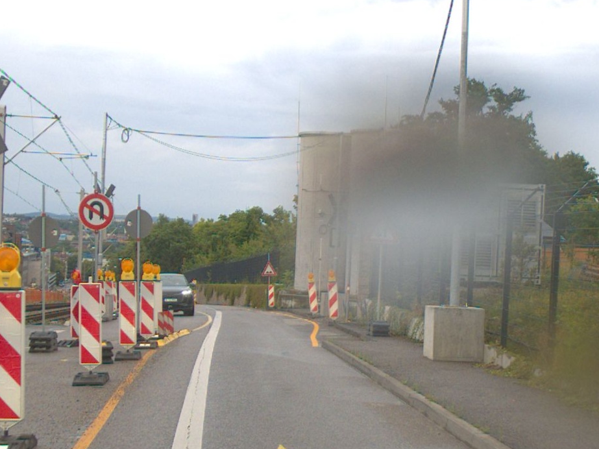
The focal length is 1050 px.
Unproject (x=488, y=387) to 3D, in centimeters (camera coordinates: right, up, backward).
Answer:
(243, -200, -1341)

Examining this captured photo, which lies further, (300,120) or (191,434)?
(300,120)

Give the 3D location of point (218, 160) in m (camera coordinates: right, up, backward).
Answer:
(-2.93, 2.20, -37.98)

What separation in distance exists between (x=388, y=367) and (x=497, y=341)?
2.90 meters

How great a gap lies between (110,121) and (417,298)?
15.8 meters

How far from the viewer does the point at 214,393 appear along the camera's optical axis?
516 inches

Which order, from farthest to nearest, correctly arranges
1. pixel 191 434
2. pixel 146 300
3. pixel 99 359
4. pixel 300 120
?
pixel 300 120
pixel 146 300
pixel 99 359
pixel 191 434

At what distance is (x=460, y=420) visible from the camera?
403 inches

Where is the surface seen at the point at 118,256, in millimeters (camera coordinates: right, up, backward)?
(-3027, -515, -17529)

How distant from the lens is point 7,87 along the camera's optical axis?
57.3ft

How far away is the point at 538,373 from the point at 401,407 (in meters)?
3.08

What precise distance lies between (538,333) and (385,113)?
121 feet

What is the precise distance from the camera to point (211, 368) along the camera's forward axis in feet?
55.3

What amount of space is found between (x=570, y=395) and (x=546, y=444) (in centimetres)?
378

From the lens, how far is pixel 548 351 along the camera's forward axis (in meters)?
14.2

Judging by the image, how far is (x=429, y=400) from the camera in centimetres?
1159

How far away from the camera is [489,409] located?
11.1m

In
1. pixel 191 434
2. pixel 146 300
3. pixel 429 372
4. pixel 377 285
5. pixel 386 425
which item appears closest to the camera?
pixel 191 434

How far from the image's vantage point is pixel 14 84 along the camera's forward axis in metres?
17.7

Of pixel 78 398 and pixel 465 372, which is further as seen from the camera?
pixel 465 372

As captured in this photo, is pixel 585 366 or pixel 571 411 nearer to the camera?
pixel 571 411

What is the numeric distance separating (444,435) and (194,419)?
8.69ft

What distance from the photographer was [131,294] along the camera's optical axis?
17.9 metres
